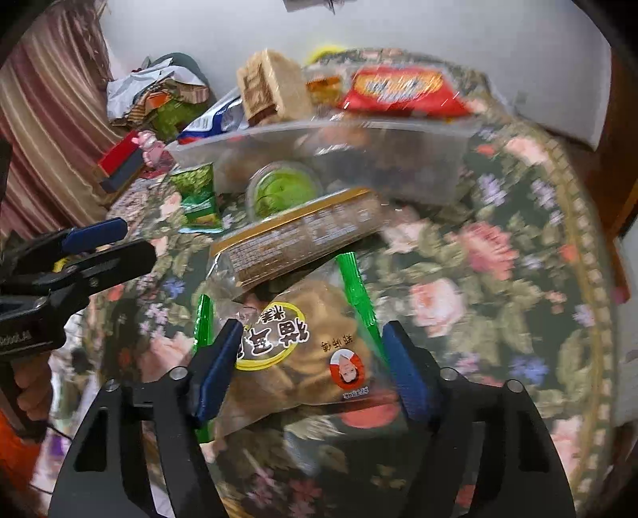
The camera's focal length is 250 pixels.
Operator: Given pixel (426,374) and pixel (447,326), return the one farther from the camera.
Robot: pixel (447,326)
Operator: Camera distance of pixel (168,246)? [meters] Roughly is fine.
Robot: 0.22 m
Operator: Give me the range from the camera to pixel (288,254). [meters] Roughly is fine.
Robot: 0.14 m
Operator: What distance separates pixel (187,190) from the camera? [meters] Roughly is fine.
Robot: 0.21 m
